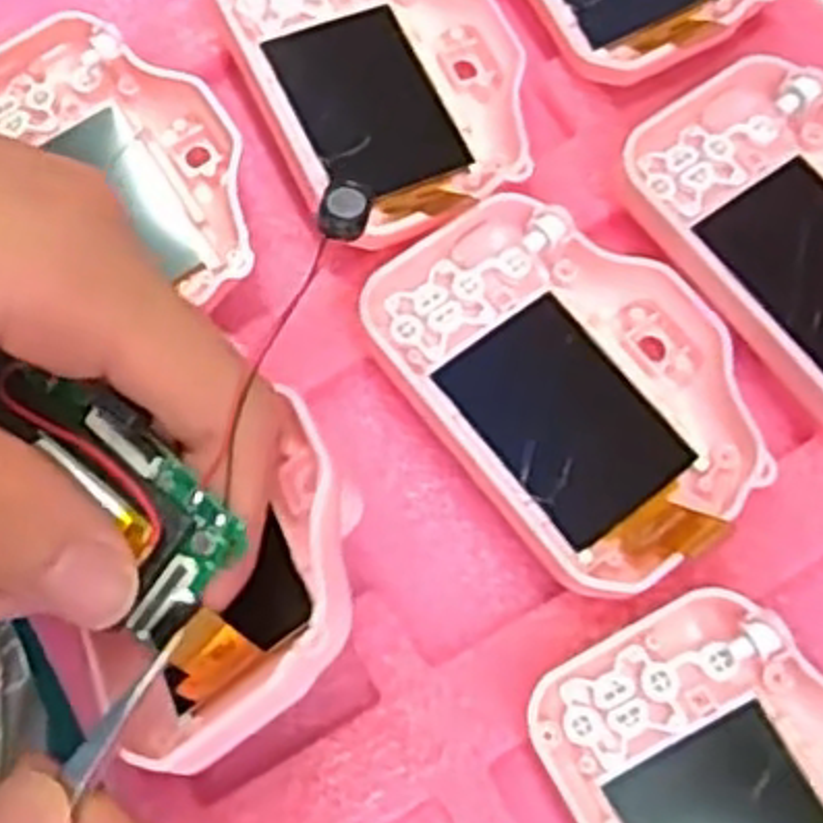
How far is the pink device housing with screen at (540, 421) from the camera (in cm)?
26.0
